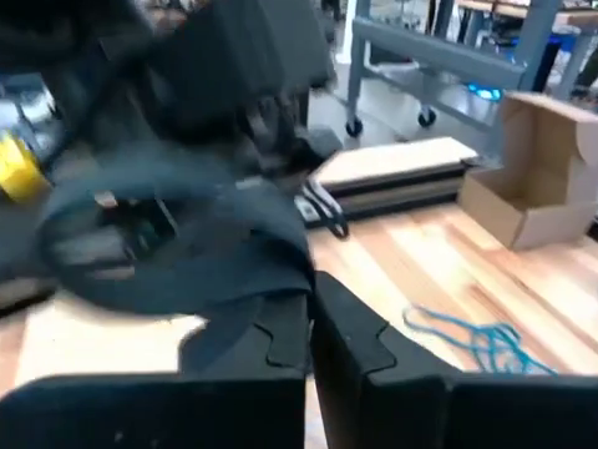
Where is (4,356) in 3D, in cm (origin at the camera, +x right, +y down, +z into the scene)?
(-25.2, 11.3, 32.7)

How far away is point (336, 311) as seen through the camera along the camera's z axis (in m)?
0.081

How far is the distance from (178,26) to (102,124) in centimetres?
4.7

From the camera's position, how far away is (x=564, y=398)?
0.122 ft

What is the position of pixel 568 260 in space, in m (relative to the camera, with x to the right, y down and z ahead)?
(0.301, 0.040, 0.469)

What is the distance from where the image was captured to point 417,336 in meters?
0.369

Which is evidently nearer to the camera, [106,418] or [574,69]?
[106,418]

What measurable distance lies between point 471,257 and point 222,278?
41.9 centimetres

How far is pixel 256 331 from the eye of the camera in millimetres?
70

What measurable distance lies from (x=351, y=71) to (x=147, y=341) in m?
2.450

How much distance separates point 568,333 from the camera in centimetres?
38.0

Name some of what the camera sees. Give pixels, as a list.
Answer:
- black band (268, 281)

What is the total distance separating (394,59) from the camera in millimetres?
2440

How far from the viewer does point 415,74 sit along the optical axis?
2.344m

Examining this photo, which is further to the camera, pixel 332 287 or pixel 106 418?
pixel 332 287

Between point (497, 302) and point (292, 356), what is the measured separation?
40.1 centimetres

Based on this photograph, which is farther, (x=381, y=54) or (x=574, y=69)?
(x=574, y=69)

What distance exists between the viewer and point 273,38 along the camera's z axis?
0.126 m
